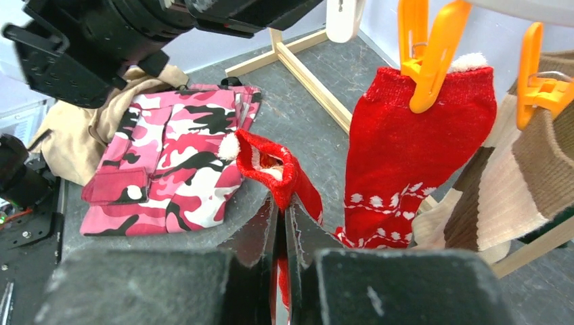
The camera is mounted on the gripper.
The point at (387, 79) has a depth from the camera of 0.134 m.
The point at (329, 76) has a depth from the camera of 0.648 m.
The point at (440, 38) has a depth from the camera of 0.109 m.
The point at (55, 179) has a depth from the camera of 0.552 m.
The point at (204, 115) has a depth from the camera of 0.555 m.
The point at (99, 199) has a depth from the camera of 0.483 m.
